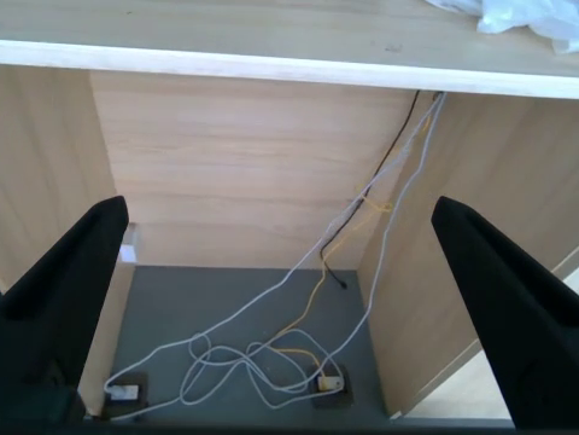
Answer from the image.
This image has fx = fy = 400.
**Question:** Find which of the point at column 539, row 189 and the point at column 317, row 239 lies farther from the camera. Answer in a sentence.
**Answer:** It would be the point at column 317, row 239.

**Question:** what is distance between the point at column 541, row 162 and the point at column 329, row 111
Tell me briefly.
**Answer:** 17.1 inches or so.

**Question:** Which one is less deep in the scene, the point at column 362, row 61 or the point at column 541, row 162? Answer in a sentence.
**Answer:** I'd say the point at column 362, row 61.

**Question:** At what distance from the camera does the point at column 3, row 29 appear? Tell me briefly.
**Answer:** Estimated at 11.2 inches.

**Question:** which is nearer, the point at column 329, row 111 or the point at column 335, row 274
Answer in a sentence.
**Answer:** It's the point at column 329, row 111.

